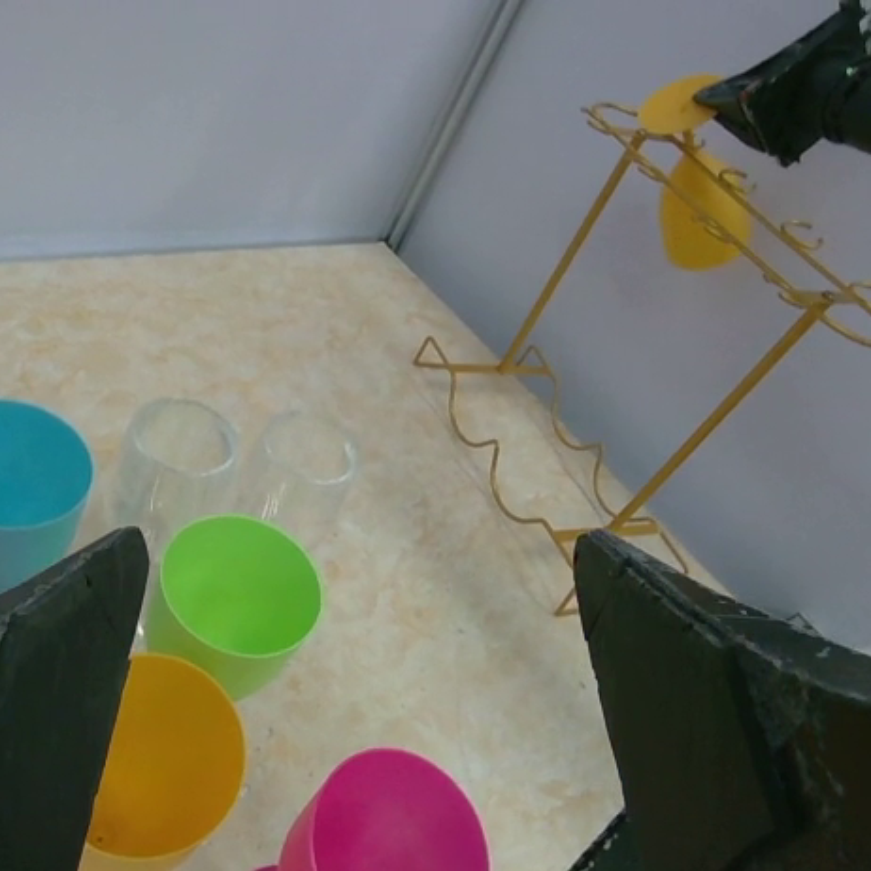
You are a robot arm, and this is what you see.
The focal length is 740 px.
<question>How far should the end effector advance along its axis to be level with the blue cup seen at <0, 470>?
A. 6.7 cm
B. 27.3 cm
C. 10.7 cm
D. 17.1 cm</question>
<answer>D</answer>
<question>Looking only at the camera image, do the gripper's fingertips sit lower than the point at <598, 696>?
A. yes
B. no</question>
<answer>B</answer>
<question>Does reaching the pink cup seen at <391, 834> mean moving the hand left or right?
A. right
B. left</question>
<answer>A</answer>
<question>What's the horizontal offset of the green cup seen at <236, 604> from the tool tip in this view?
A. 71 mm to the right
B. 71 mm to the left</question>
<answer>B</answer>
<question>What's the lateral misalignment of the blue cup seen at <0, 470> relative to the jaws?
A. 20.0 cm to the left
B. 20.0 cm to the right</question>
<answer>A</answer>
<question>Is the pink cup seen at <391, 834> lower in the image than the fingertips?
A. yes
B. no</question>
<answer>A</answer>
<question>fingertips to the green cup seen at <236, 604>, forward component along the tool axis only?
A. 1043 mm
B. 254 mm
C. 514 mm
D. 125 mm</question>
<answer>D</answer>
